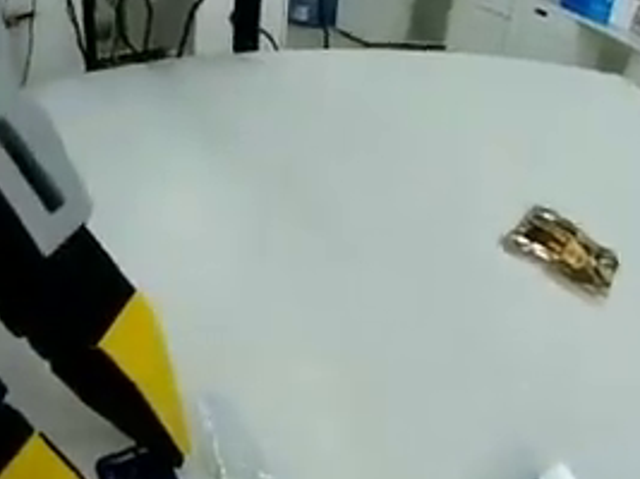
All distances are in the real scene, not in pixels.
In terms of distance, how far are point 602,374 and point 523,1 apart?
2655 millimetres

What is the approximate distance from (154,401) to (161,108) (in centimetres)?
26.3

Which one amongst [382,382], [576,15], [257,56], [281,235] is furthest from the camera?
[576,15]

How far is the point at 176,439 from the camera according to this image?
123mm

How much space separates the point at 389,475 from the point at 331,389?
1.42 inches

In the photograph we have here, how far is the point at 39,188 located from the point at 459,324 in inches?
6.28

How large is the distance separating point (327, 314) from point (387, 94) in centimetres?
27.9

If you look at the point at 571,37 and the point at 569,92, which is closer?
the point at 569,92

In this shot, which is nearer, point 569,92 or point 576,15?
point 569,92

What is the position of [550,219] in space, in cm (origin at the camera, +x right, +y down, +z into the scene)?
(13.8, -1.5, 28.2)

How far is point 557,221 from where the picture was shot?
0.28 meters

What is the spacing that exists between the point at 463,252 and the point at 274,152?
0.13m

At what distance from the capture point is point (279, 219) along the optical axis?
0.783 ft

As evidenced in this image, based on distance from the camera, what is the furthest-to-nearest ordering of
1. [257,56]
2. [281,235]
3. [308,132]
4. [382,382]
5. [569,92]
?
[569,92] → [257,56] → [308,132] → [281,235] → [382,382]

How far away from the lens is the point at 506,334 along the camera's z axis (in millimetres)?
197

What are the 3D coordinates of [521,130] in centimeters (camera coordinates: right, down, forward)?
(17.5, -9.7, 40.7)

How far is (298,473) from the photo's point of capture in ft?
0.44

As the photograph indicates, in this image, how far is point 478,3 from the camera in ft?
8.34

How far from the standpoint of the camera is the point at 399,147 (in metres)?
0.33

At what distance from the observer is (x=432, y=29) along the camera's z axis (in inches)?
134.27

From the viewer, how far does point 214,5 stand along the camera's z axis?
5.743ft

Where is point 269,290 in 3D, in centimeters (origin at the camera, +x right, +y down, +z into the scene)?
(-2.0, 2.0, 19.7)

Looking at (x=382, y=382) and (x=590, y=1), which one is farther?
(x=590, y=1)
